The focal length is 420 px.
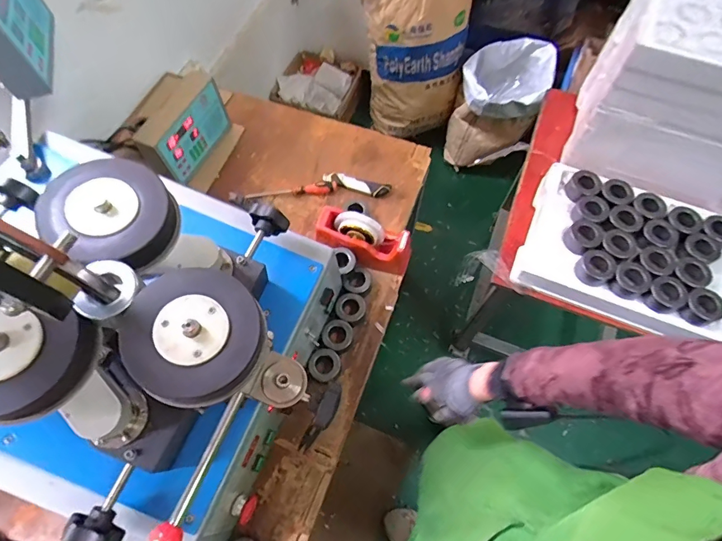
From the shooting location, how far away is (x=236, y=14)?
1409mm

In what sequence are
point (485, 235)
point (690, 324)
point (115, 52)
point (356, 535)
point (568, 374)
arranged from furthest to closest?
1. point (485, 235)
2. point (356, 535)
3. point (115, 52)
4. point (690, 324)
5. point (568, 374)

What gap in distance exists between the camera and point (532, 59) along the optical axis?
1.515 meters

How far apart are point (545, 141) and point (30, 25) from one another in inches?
40.91

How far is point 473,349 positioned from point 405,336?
9.26 inches

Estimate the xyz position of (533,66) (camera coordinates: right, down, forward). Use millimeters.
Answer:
(630, -746, 1527)

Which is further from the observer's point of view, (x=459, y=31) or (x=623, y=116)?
(x=459, y=31)

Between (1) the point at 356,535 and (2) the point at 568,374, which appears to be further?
(1) the point at 356,535

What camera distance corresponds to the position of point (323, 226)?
2.804 ft

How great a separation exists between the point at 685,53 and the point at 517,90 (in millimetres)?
973

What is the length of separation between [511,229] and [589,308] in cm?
21.8

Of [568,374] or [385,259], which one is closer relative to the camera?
[568,374]

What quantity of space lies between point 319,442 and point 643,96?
865mm

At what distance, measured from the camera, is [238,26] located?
144.5cm

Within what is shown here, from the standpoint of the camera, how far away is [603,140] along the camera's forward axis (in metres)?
0.872

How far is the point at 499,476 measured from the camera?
577 mm

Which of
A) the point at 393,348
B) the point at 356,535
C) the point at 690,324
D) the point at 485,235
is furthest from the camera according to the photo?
the point at 485,235

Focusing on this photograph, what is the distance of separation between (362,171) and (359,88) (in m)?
0.917

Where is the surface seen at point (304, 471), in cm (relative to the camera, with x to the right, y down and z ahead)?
(-10.0, 35.6, 73.9)

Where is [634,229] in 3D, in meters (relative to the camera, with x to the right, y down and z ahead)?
(0.529, -0.078, 0.809)

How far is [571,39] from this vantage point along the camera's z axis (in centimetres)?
167.5

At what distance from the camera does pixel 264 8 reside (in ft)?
5.097

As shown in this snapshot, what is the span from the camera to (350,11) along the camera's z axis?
1633 millimetres
